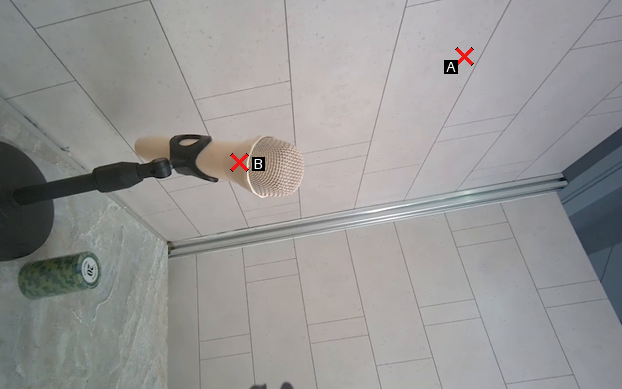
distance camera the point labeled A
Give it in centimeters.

43.3cm from the camera.

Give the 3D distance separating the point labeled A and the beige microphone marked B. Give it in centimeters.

Straight line: 34.1cm.

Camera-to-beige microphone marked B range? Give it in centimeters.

24.6cm.

